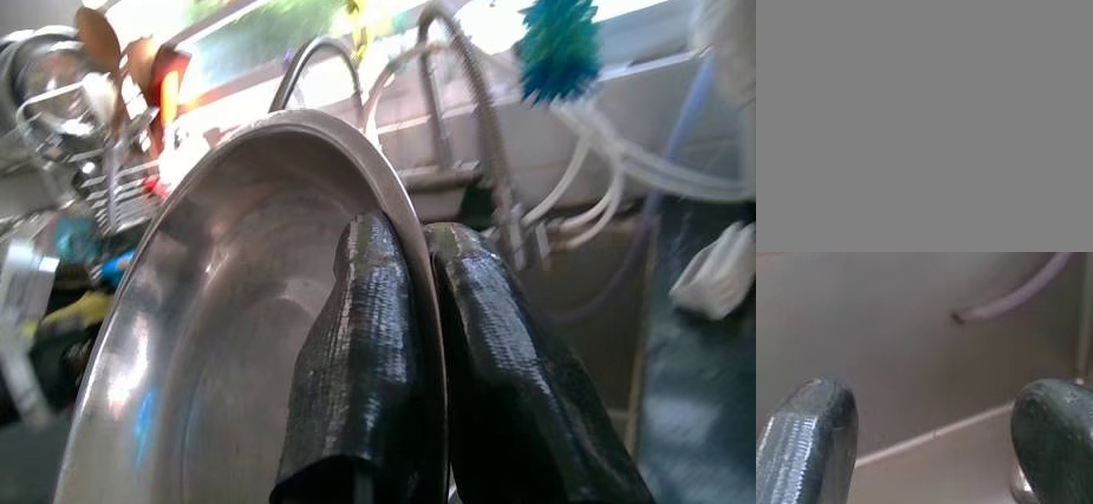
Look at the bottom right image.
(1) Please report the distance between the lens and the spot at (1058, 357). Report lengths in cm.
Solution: The camera is 51.1 cm from the spot at (1058, 357).
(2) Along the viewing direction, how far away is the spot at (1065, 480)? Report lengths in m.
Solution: About 0.079 m from the camera.
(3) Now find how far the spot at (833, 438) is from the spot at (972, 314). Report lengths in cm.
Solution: 37.9 cm
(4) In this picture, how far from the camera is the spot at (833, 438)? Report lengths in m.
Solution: Roughly 0.074 m from the viewpoint.
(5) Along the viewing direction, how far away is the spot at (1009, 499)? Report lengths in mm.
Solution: That's 435 mm.
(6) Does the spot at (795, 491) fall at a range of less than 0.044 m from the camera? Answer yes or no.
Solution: no
